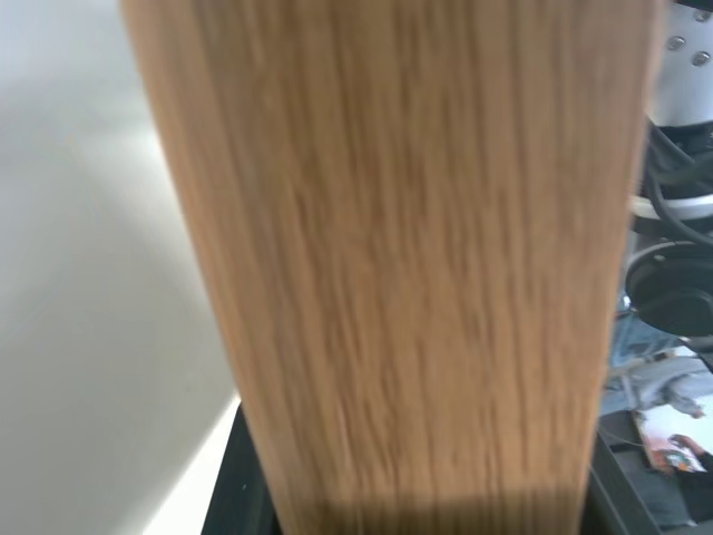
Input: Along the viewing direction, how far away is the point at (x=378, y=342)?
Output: 2.0 inches
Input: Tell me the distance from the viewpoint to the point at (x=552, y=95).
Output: 1.6 inches
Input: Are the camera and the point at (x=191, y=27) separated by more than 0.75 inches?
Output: Yep
